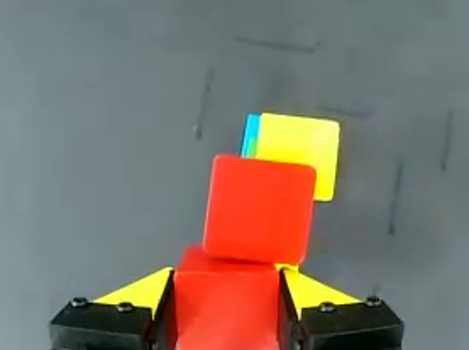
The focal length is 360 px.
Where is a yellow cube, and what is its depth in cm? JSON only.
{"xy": [293, 139], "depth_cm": 13.2}
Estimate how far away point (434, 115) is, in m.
0.21
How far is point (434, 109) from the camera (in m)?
0.21
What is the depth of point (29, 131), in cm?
23.5
